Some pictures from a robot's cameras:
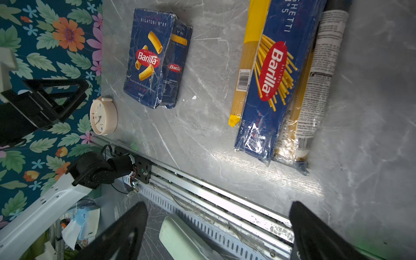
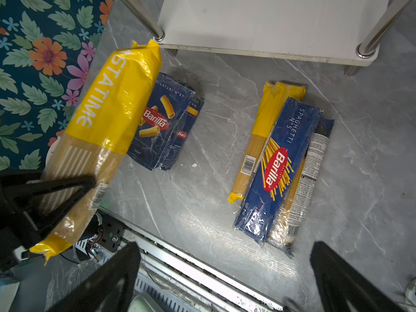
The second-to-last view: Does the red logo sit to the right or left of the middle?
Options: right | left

right

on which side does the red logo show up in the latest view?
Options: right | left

right

